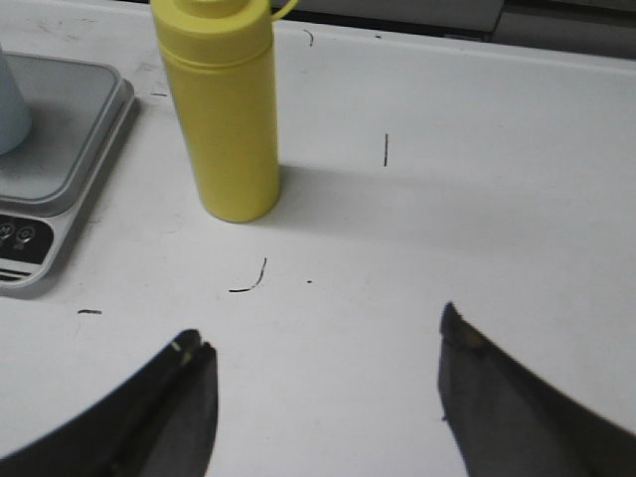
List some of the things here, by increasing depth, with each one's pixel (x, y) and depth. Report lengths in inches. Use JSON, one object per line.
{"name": "yellow bottle", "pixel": [218, 55], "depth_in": 9.9}
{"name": "silver kitchen scale", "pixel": [80, 112], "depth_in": 14.8}

